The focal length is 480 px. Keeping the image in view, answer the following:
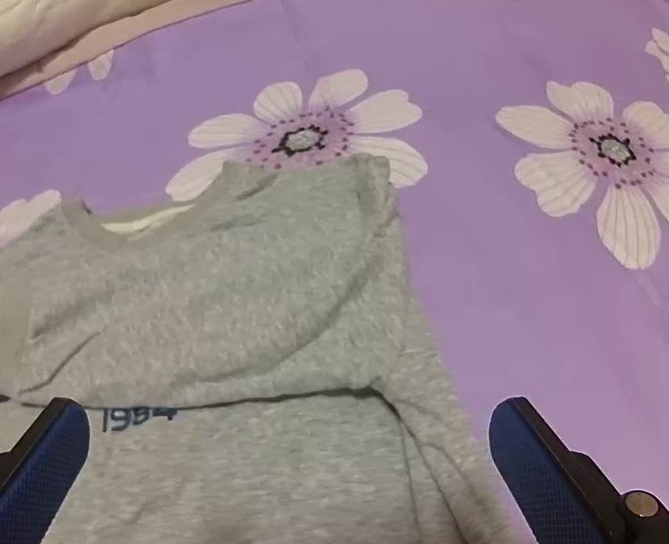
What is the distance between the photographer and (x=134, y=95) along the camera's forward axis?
1.756 feet

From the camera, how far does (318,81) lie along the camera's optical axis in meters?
0.51

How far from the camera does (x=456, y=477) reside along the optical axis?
204 mm

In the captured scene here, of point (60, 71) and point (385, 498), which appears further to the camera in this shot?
point (60, 71)

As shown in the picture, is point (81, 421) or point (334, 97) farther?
point (334, 97)

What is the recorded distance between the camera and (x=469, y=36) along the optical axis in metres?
0.53

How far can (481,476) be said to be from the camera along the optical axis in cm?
20.5

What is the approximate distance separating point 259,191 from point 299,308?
144 millimetres

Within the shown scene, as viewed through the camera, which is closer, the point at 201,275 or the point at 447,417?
the point at 447,417

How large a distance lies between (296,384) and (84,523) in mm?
138

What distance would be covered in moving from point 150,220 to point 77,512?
23.6cm

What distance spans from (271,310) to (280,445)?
0.08 m

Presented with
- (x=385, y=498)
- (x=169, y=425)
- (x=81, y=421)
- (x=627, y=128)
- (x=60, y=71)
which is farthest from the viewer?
(x=60, y=71)

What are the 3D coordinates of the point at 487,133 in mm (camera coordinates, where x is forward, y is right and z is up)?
(411, 140, 124)

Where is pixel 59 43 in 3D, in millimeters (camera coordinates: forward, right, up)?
(559, -390, 331)

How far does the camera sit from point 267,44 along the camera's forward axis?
54.8 centimetres

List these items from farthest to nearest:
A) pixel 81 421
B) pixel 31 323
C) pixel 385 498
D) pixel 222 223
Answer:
pixel 222 223, pixel 31 323, pixel 385 498, pixel 81 421

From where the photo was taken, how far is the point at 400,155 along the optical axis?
39.9cm

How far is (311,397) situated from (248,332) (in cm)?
5.1

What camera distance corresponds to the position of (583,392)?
0.24 metres

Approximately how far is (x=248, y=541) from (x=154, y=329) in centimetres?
13.8

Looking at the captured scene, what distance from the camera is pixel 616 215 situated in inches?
12.88

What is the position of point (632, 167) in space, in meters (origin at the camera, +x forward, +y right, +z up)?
(0.363, 0.265, 0.090)
